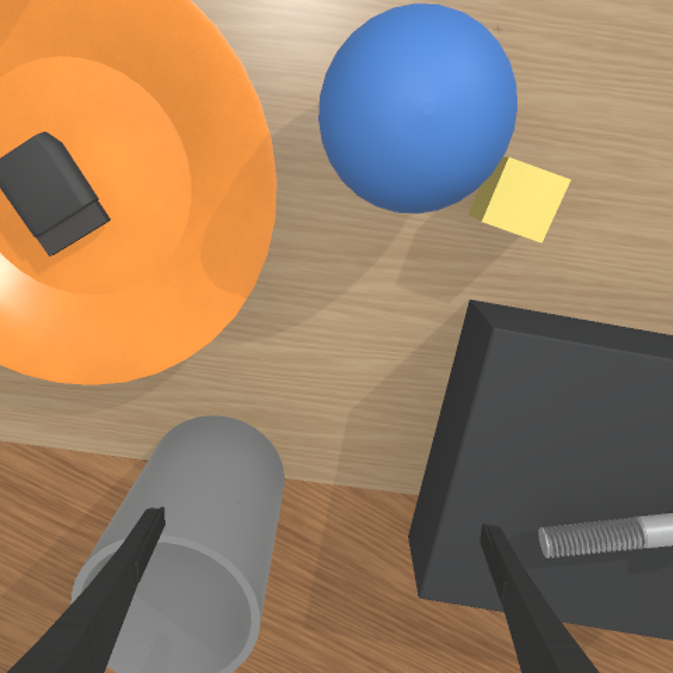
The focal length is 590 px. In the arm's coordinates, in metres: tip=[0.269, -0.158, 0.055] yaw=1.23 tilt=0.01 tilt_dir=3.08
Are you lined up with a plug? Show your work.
Plug: pixel (49, 192)
Going straight down, the gripper lands at: (332, 326)
Gap right in the picture ≈ -0.115 m
Gap up in the picture ≈ 0.054 m
Picture right, in the arm's axes = (cos(yaw), sin(yaw)) = (cos(1.23), sin(1.23)) = (0.334, 0.942)
Picture up, in the arm's axes = (-sin(yaw), cos(yaw)) = (-0.942, 0.334)
Move = gap right × picture right + gap up × picture up = -0.115 × (0.334, 0.942) + 0.054 × (-0.942, 0.334) = (-0.089, -0.090) m
Target = tip + move = (0.269, -0.158) + (-0.089, -0.090) = (0.180, -0.248) m
Length of the move = √((-0.089)² + (-0.090)²) = 0.127 m
Lined up (within 0.02 m)? 0.127 ≥ 0.02, so no
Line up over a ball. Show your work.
Ball: pixel (418, 108)
Going straight down, the gripper lands at: (332, 326)
Gap right in the picture ≈ 0.022 m
Gap up in the picture ≈ 0.087 m
Picture right, in the arm's axes = (cos(yaw), sin(yaw)) = (cos(1.23), sin(1.23)) = (0.334, 0.942)
Picture up, in the arm's axes = (-sin(yaw), cos(yaw)) = (-0.942, 0.334)
Move = gap right × picture right + gap up × picture up = 0.022 × (0.334, 0.942) + 0.087 × (-0.942, 0.334) = (-0.075, 0.050) m
Target = tip + move = (0.269, -0.158) + (-0.075, 0.050) = (0.194, -0.108) m
Length of the move = √((-0.075)² + 0.050²) = 0.090 m
Lined up before the move (within 0.02 m)? 0.090 ≥ 0.02, so no
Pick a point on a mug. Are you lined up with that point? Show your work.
Mug: pixel (209, 515)
Going straight down, the gripper lands at: (332, 326)
Gap right in the picture ≈ -0.040 m
Gap up in the picture ≈ -0.049 m
Picture right, in the arm's axes = (cos(yaw), sin(yaw)) = (cos(1.23), sin(1.23)) = (0.334, 0.942)
Picture up, in the arm's axes = (-sin(yaw), cos(yaw)) = (-0.942, 0.334)
Move = gap right × picture right + gap up × picture up = -0.040 × (0.334, 0.942) + (-0.049) × (-0.942, 0.334) = (0.033, -0.054) m
Target = tip + move = (0.269, -0.158) + (0.033, -0.054) = (0.302, -0.212) m
Length of the move = √(0.033² + (-0.054)²) = 0.063 m
Lined up (within 0.02 m)? 0.063 ≥ 0.02, so no
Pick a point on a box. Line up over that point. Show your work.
Box: pixel (595, 456)
Going straight down, the gripper lands at: (332, 326)
Gap right in the picture ≈ 0.104 m
Gap up in the picture ≈ -0.034 m
Picture right, in the arm's axes = (cos(yaw), sin(yaw)) = (cos(1.23), sin(1.23)) = (0.334, 0.942)
Picture up, in the arm's axes = (-sin(yaw), cos(yaw)) = (-0.942, 0.334)
Move = gap right × picture right + gap up × picture up = 0.104 × (0.334, 0.942) + (-0.034) × (-0.942, 0.334) = (0.067, 0.087) m
Target = tip + move = (0.269, -0.158) + (0.067, 0.087) = (0.336, -0.071) m
Length of the move = √(0.067² + 0.087²) = 0.110 m
Lined up before the move (within 0.02 m)? 0.110 ≥ 0.02, so no
